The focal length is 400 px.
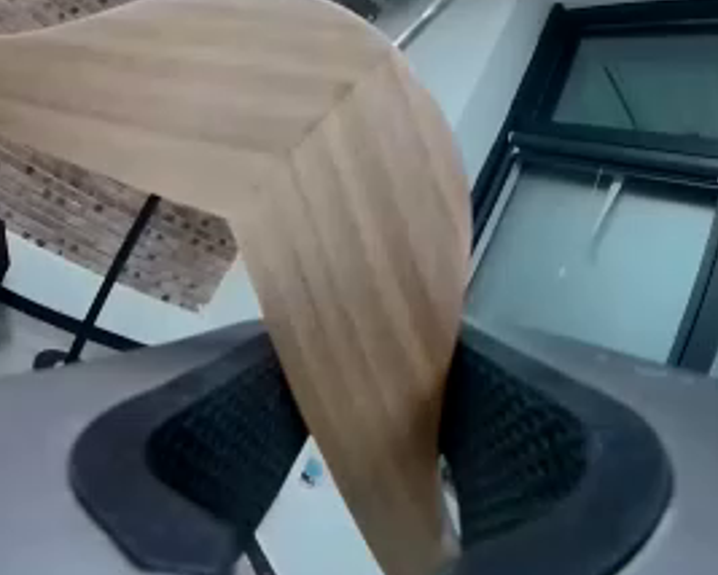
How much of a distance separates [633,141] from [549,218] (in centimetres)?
39.6

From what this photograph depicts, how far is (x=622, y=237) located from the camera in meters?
1.171

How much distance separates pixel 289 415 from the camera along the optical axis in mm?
117

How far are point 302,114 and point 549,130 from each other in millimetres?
1507

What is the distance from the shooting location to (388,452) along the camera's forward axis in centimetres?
11.2

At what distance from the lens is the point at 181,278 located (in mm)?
2189

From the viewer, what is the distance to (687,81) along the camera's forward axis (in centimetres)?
107.7

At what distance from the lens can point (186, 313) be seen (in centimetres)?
228.6

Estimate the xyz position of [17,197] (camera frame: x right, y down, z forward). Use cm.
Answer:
(-160.1, -28.5, 158.9)

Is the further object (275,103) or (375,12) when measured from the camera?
(375,12)

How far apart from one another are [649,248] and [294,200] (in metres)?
1.349

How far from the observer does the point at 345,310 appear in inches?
3.71

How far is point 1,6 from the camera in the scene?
3.771 ft

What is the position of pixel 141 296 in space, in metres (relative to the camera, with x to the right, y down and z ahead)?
(-1.144, 0.106, 2.109)

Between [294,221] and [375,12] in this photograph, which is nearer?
[294,221]

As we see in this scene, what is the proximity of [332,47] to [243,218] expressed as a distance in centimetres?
4.4

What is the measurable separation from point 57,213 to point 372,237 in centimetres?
219.5

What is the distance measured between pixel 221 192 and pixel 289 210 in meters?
0.016

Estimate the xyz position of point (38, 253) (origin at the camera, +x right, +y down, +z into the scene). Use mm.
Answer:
(-1545, -47, 1748)

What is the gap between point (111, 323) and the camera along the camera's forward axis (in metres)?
2.057

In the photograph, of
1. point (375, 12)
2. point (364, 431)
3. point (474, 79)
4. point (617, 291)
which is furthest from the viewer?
point (375, 12)

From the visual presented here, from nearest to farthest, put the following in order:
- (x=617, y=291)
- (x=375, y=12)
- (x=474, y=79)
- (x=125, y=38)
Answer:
(x=125, y=38)
(x=617, y=291)
(x=474, y=79)
(x=375, y=12)

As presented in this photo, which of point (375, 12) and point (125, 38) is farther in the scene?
point (375, 12)
